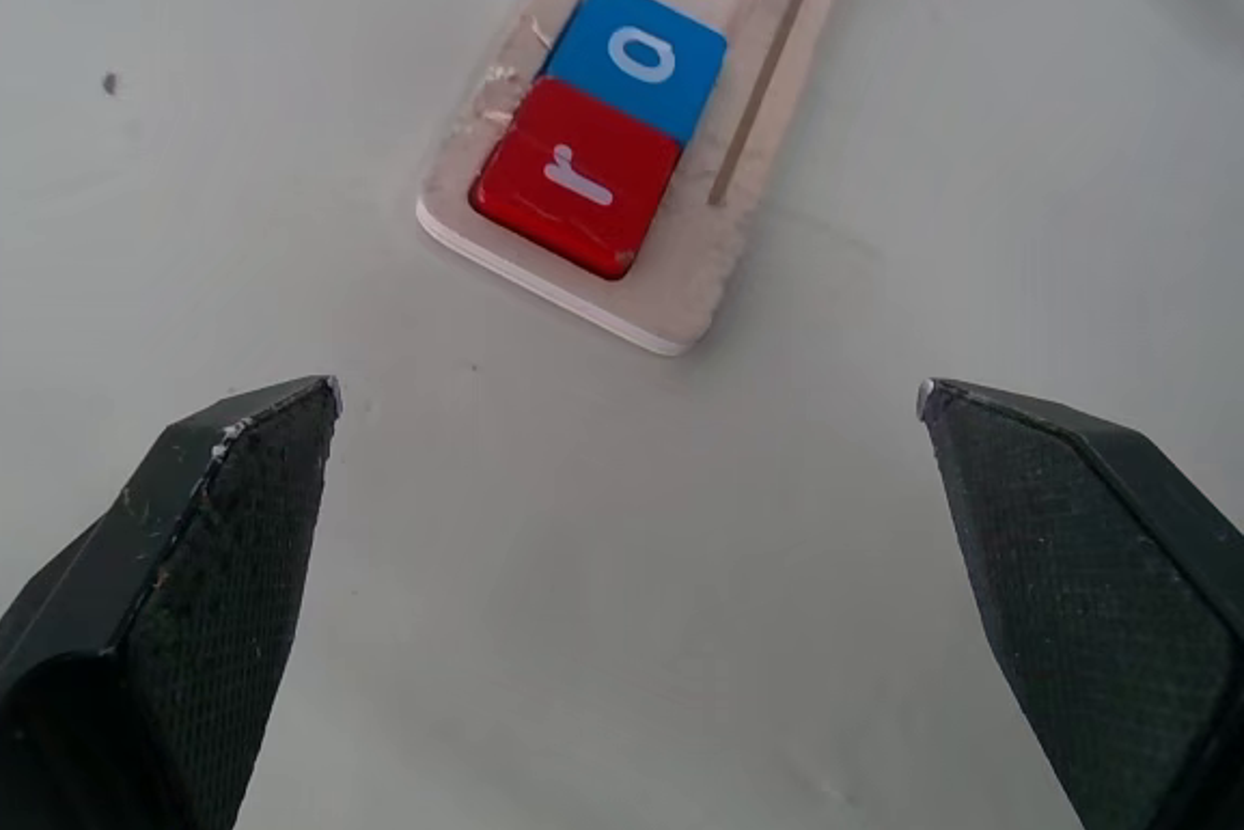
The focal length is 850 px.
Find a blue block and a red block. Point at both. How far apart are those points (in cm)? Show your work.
Blue block: at (632, 52), depth ≈ 17.8 cm
Red block: at (576, 180), depth ≈ 16.3 cm
Difference across the image ≈ 3.2 cm
Depth difference = 17.8 - 16.3 = 1.5 cm
Distance = sqrt(difference across the image^2 + depth difference^2) = sqrt(3.2^2 + 1.5^2) = 3.5 cm
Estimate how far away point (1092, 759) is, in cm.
7.0
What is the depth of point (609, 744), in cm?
13.4
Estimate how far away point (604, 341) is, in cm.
16.0
